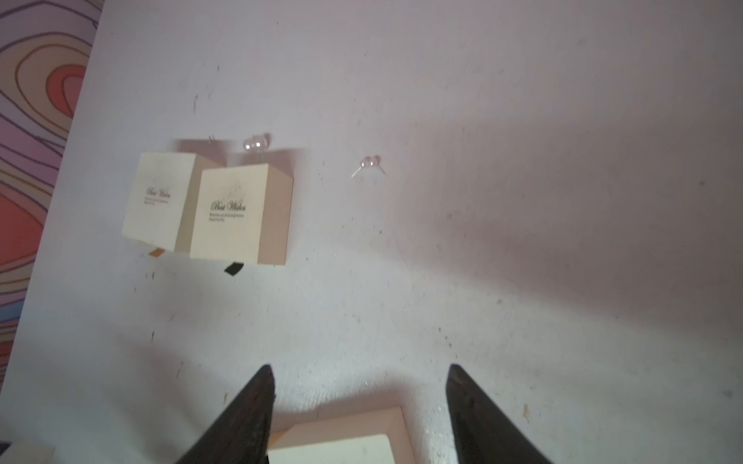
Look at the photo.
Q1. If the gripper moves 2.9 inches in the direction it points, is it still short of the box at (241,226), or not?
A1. yes

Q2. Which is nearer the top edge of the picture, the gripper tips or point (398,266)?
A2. point (398,266)

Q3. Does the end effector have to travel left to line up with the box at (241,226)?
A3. yes

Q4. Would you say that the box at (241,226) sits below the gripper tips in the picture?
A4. no

